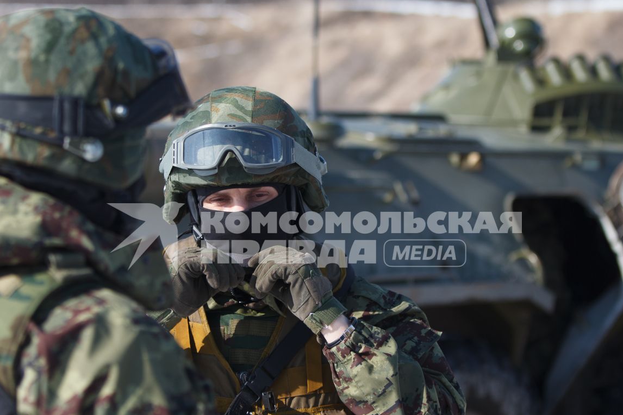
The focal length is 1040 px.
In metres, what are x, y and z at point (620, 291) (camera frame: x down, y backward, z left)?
(0.40, -4.93, -1.47)

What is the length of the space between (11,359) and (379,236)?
3070mm

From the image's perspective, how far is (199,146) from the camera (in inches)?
92.0

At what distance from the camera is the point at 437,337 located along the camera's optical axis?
225 cm

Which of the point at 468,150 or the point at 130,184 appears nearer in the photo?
the point at 130,184

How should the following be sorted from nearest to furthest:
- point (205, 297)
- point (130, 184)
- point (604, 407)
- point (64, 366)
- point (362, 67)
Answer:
point (64, 366)
point (130, 184)
point (205, 297)
point (604, 407)
point (362, 67)

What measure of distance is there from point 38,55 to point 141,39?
228 mm

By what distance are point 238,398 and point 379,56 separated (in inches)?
948

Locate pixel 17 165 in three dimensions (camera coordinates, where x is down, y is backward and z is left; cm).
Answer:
(-6, -148, 42)

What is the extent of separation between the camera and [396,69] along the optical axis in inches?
981

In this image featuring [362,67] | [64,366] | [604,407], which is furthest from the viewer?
[362,67]

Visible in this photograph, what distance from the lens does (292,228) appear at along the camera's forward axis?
236 centimetres

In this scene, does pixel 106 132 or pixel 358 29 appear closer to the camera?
pixel 106 132

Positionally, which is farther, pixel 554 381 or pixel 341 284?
pixel 554 381

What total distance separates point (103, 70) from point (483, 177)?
346 centimetres

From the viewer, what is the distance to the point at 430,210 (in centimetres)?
454

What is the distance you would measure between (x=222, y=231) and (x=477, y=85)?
420cm

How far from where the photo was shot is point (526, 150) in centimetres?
495

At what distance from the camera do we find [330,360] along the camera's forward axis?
2078mm

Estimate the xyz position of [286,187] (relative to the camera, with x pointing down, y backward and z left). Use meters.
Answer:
(-0.05, -2.37, 0.06)

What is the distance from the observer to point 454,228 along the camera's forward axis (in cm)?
456

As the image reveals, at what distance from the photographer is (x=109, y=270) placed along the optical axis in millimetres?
1414

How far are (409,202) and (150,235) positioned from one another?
2864mm
